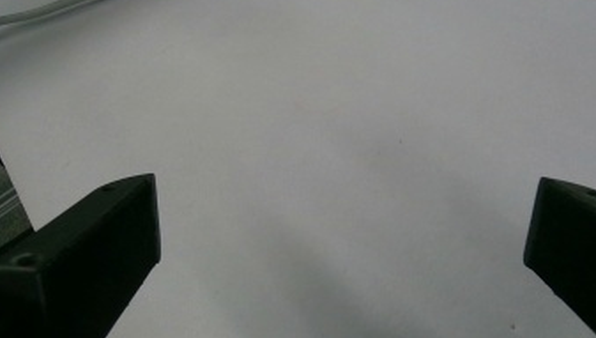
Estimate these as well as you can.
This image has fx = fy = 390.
- the point at [312, 257] distance to camera: 16 cm
- depth to the point at [370, 176]: 18 cm
- the point at [342, 261] distance from viewpoint: 16 cm
- farther item, the point at [57, 195] vs the point at [174, 301]: the point at [57, 195]
- the point at [485, 133] distance from lens: 17 cm
- the point at [374, 154] depth value: 18 cm
